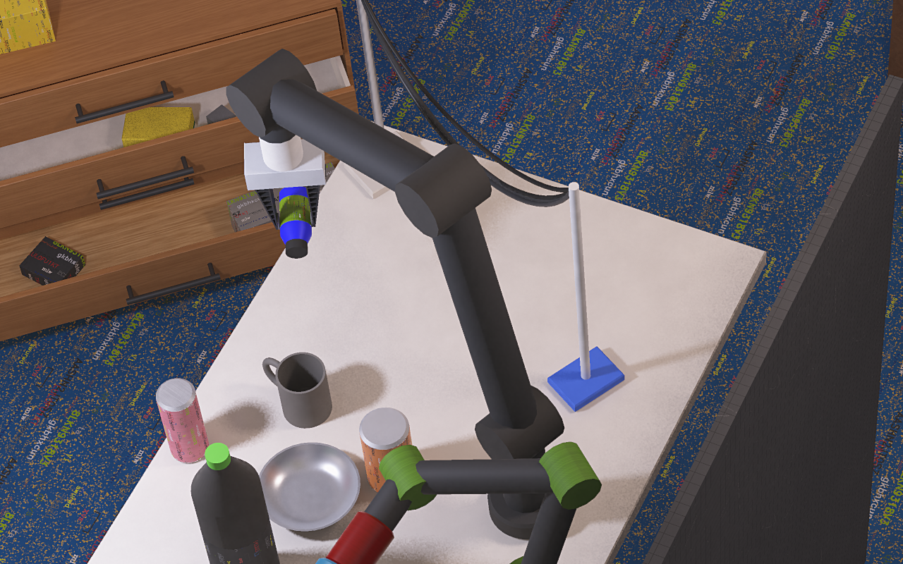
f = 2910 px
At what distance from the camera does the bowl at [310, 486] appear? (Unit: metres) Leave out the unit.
3.89

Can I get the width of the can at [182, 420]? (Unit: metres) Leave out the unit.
0.05

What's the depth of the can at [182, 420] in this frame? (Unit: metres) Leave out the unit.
3.85

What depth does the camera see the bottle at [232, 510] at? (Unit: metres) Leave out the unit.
3.60

